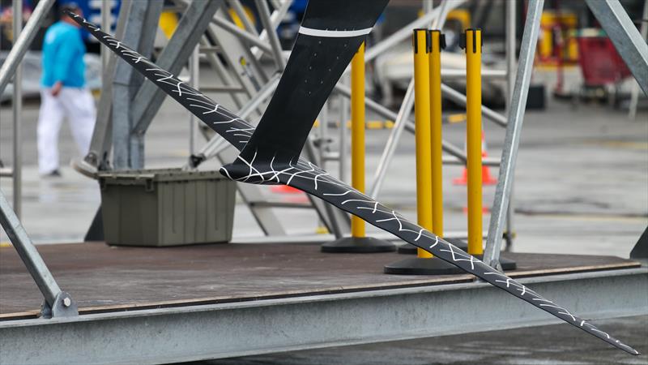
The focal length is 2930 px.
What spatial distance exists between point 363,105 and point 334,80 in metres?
5.34

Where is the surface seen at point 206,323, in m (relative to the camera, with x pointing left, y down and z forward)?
(0.43, 0.51, 10.75)

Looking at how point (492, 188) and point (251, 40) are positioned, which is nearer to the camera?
point (251, 40)

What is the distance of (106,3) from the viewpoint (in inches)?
719

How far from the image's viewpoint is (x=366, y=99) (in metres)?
18.9

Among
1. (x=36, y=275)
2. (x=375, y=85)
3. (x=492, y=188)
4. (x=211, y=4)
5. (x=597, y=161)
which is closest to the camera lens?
(x=36, y=275)

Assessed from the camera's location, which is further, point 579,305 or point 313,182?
point 579,305

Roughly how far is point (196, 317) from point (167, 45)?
18.6ft

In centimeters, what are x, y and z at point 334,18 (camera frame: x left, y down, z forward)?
(-4, -57, 1012)

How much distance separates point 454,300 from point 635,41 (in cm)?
197

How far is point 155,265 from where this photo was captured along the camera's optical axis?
14.6 meters

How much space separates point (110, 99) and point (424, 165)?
510 centimetres

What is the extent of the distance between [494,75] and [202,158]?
3354 mm

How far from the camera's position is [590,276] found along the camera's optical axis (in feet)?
42.7

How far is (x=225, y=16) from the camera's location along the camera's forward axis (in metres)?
20.0

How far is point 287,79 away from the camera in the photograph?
403 inches

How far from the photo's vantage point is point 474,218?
13.4m

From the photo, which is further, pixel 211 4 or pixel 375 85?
pixel 375 85

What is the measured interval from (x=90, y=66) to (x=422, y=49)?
217 ft

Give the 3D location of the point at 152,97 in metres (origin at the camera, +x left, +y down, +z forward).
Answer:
(0.99, -0.49, 17.02)

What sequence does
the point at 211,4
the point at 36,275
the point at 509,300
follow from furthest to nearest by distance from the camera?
1. the point at 211,4
2. the point at 509,300
3. the point at 36,275

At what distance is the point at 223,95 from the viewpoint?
24328mm

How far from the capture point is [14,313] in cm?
1028
